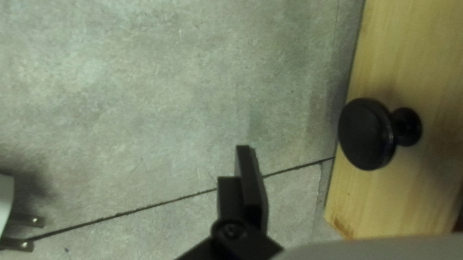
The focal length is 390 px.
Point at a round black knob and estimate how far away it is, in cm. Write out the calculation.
Pixel: (366, 134)
Edges: (338, 127), (412, 145)
Apparent size = sqrt((412 - 338)^2 + (145 - 127)^2) = 76 px
Real size: about 3.3 cm
Depth = focal length * real size / apparent size = 390 * 3.3 / 76 = 16.9 cm
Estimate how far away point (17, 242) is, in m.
0.160
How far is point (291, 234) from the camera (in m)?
0.243
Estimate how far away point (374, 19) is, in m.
0.176
